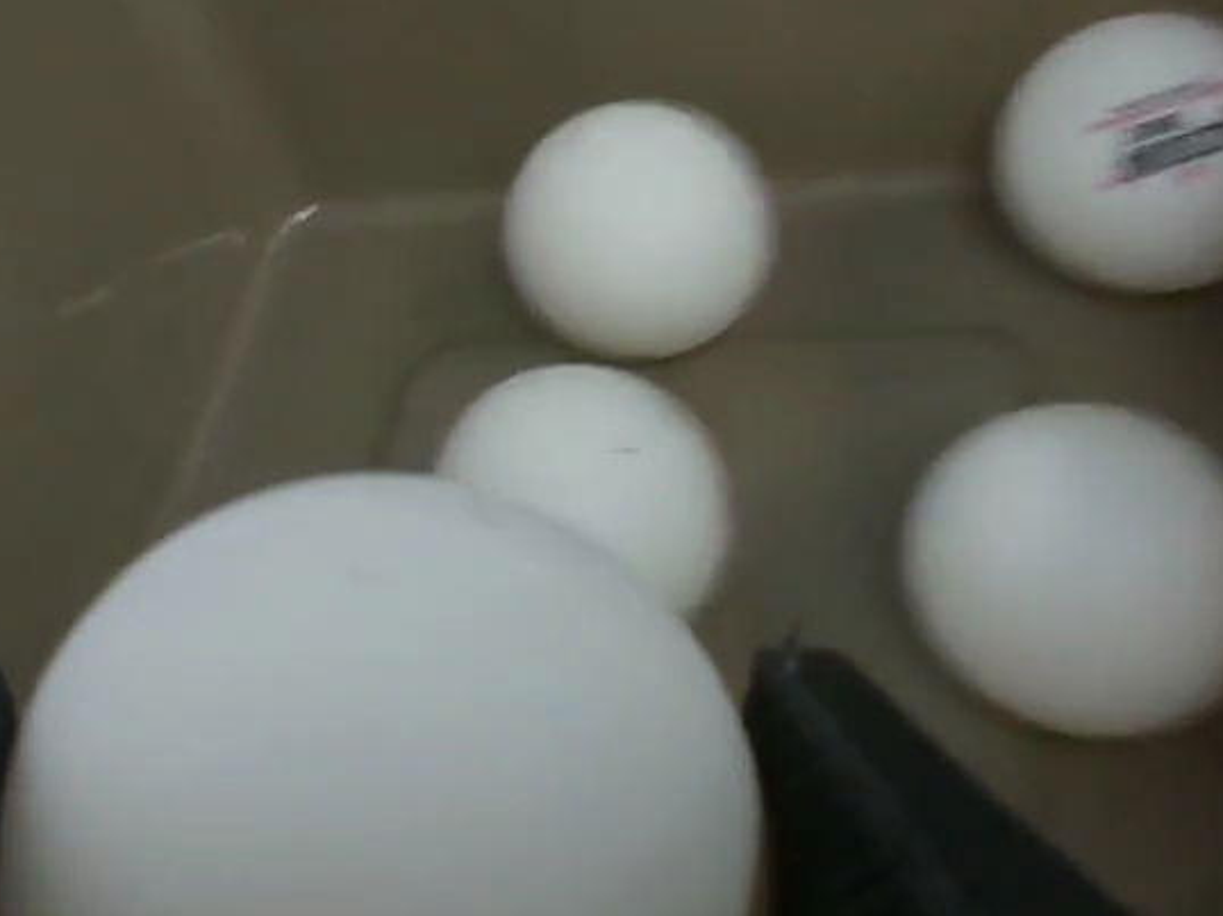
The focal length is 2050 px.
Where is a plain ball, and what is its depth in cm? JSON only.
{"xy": [635, 228], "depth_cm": 30.7}
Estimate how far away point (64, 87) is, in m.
0.33
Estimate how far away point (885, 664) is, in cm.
28.6
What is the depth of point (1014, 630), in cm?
25.5
